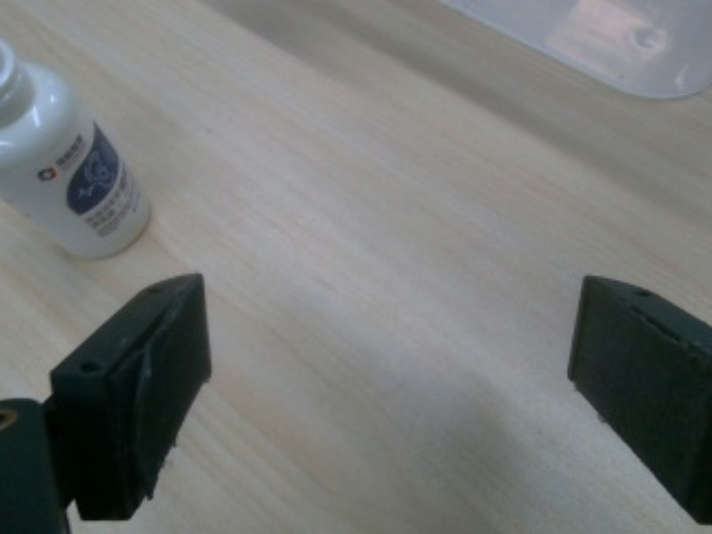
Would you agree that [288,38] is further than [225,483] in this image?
Yes

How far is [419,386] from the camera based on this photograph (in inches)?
5.23

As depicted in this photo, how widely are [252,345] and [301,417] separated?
0.080ft

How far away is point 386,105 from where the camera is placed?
0.171 metres

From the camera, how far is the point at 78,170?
11.7cm

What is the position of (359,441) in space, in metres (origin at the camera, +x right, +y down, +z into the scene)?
(0.001, 0.046, 0.127)

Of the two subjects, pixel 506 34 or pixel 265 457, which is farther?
pixel 506 34

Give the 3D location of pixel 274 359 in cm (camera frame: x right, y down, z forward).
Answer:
(-2.3, 2.6, 13.6)

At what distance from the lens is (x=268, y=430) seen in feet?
0.420

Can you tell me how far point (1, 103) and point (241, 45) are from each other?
104 millimetres

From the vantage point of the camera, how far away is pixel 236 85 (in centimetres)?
17.6

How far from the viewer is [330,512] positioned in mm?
120

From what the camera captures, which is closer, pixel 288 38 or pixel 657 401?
pixel 657 401

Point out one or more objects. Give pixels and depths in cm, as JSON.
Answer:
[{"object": "bottle", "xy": [41, 145], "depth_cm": 10.7}]

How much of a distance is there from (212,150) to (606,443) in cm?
14.8

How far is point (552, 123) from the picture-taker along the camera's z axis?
168 mm

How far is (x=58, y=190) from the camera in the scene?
0.117 m

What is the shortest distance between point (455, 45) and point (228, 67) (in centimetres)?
8.6
